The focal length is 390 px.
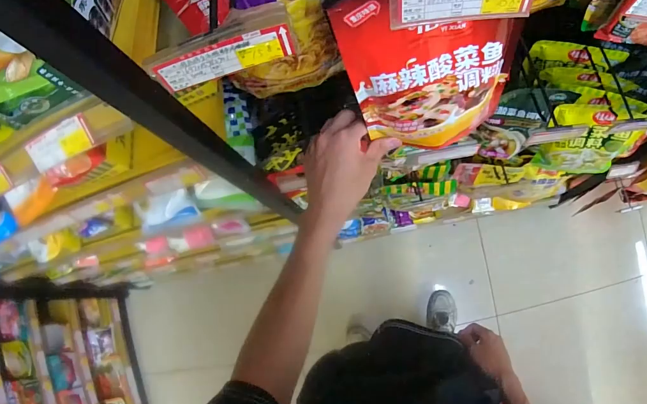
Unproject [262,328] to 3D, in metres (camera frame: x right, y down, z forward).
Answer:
(-0.069, 0.138, 0.416)

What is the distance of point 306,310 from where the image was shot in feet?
1.388

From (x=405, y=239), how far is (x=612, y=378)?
114.3 centimetres

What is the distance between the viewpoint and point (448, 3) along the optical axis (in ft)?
0.729

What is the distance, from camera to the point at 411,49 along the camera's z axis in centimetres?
33.4

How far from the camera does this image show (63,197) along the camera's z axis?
0.521 m

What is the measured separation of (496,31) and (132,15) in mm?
360

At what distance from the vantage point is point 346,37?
12.58 inches

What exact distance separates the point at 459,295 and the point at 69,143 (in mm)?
1422

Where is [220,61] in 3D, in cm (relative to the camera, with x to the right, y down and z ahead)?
(-7.2, -9.7, 25.2)

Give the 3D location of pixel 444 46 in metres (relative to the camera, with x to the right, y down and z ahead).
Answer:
(0.110, -0.150, 0.338)

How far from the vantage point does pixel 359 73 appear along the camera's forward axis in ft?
1.215

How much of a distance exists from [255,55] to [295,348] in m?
0.308

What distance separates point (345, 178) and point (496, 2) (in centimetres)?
26.5

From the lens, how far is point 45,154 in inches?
13.45

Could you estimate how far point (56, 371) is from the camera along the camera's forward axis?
3.533 feet

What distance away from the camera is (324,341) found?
143.0cm
